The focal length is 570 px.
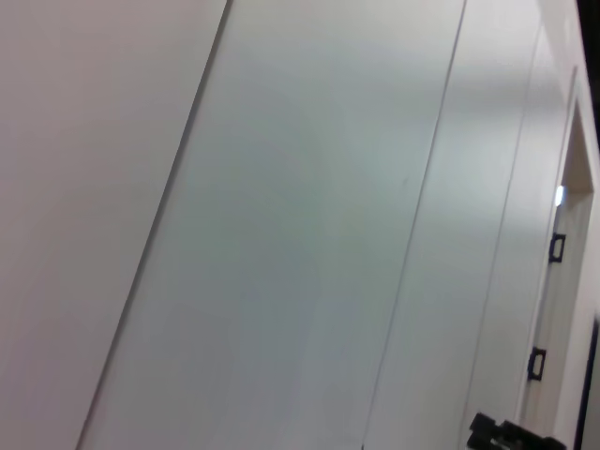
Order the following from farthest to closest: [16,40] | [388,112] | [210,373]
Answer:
[388,112], [210,373], [16,40]

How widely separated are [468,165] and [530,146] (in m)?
0.354

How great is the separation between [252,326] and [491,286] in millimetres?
693

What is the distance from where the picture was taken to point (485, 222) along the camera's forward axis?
3.146 feet

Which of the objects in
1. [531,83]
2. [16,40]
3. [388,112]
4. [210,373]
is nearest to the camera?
[16,40]

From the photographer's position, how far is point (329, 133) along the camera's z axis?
1.741 ft

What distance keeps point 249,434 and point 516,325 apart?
0.895 metres

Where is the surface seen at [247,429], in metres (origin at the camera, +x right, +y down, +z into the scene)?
(-0.038, 0.168, 0.476)

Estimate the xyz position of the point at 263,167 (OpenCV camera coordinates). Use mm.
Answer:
(-24, -48, 457)

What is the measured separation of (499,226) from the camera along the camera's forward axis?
1.026 meters

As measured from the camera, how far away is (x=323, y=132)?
1.712 ft

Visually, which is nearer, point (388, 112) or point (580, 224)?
point (388, 112)

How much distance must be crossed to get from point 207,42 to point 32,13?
0.126 metres

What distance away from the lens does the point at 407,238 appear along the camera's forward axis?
705mm

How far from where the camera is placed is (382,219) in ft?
2.099

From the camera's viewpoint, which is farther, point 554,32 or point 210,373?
point 554,32

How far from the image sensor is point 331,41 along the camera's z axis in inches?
20.22

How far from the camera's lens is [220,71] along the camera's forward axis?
405 mm

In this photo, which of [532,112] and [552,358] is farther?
[552,358]

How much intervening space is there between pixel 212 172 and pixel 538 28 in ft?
2.978

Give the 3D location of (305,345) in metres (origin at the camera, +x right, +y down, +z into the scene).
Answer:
(0.011, 0.111, 0.536)

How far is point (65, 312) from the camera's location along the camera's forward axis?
33.0cm

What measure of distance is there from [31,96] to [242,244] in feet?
0.635
